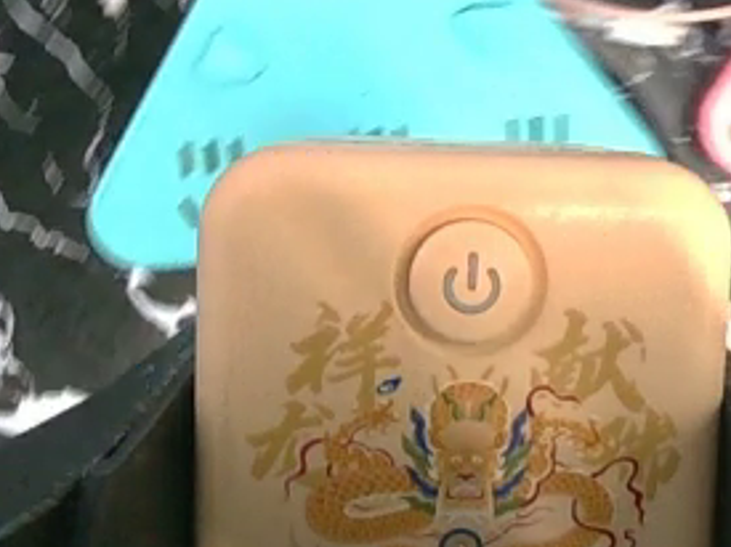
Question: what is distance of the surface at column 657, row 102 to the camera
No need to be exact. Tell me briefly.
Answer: The surface at column 657, row 102 sits about 12 in away.

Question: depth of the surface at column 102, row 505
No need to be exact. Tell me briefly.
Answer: Roughly 3 in from the viewpoint.

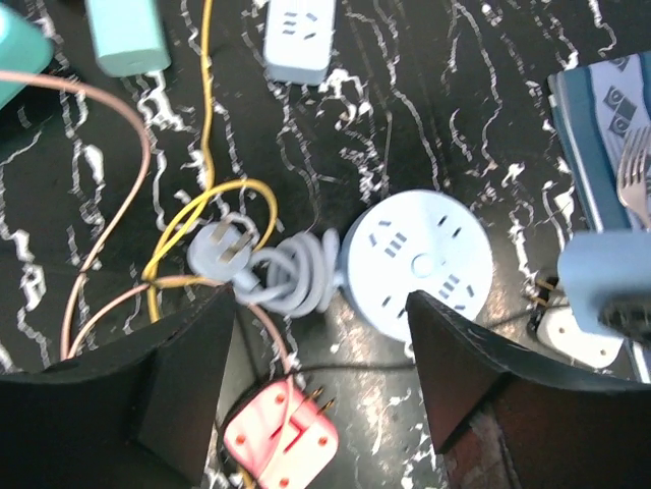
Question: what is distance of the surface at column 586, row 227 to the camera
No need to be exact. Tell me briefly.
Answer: The surface at column 586, row 227 sits about 12 in away.

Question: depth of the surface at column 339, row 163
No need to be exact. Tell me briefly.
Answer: Roughly 11 in from the viewpoint.

